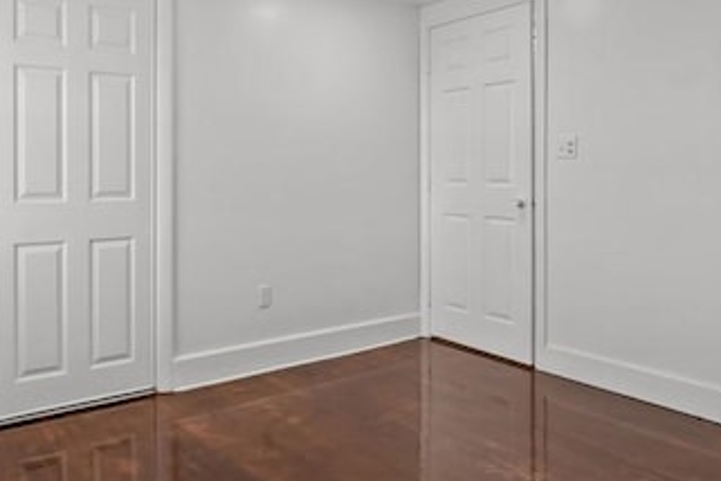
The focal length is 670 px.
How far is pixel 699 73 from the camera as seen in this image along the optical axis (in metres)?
3.25

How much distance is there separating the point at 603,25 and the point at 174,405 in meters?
2.91

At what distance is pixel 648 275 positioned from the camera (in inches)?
139

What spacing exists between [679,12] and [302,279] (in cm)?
239

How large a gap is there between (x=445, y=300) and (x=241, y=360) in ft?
4.89

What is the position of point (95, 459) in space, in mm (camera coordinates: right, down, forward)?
(-1055, 857, 2635)

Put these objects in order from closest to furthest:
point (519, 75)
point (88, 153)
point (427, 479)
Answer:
point (427, 479)
point (88, 153)
point (519, 75)

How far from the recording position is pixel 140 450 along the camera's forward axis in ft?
8.98

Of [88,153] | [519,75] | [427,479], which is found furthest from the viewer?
[519,75]

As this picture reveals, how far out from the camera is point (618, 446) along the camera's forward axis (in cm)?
300

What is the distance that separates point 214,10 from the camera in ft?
11.3

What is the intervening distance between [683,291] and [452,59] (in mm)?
1925

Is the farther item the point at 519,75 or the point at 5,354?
the point at 519,75

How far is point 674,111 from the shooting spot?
3.34 meters

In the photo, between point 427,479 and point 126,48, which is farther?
point 126,48

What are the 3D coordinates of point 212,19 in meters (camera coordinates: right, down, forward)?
(-0.81, -1.20, 3.45)

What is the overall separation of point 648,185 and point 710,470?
1328mm

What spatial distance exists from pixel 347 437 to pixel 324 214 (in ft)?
4.94

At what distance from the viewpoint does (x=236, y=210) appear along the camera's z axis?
3.67 metres

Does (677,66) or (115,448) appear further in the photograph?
(677,66)

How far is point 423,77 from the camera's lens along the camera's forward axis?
4.52 meters

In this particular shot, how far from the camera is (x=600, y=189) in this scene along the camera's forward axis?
12.0ft

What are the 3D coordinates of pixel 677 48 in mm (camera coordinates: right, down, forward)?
(1493, -931, 3301)
